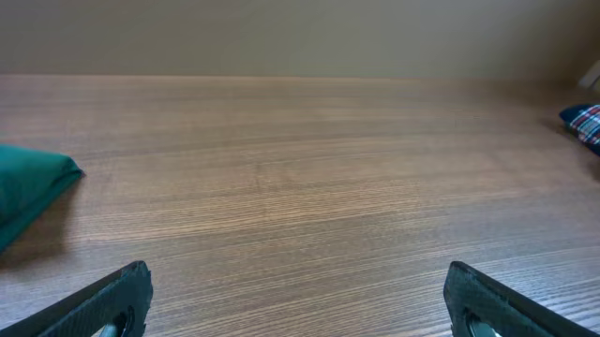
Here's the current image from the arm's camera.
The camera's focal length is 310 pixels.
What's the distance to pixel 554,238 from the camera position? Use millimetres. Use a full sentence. From the viewpoint of this photo, pixel 554,238 is 351 millimetres away.
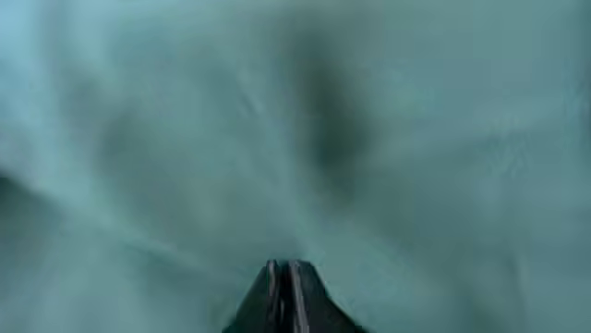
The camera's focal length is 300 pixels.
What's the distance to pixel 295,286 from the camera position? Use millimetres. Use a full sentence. From the viewpoint of this photo, pixel 295,286 is 74 millimetres away.
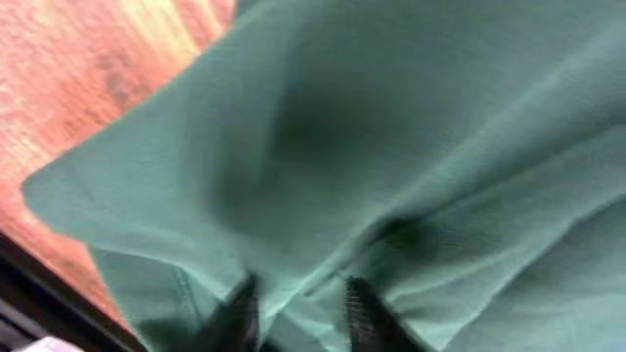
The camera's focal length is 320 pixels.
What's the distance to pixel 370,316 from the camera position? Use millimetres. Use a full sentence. From the viewpoint of this photo, pixel 370,316 is 67 millimetres away.
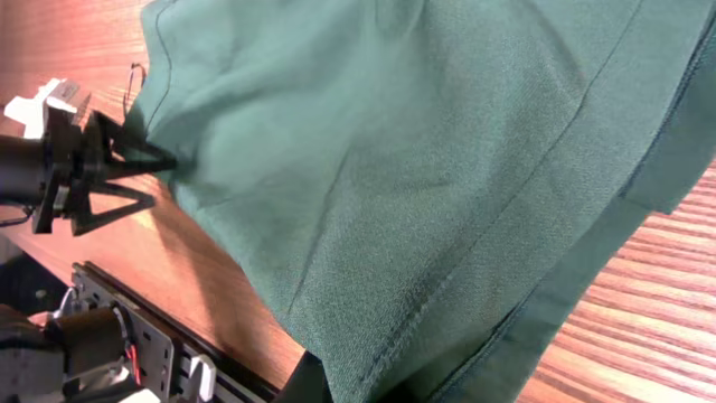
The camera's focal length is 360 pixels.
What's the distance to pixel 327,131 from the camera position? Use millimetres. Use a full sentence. From the viewpoint of this photo, pixel 327,131 is 275 millimetres away.
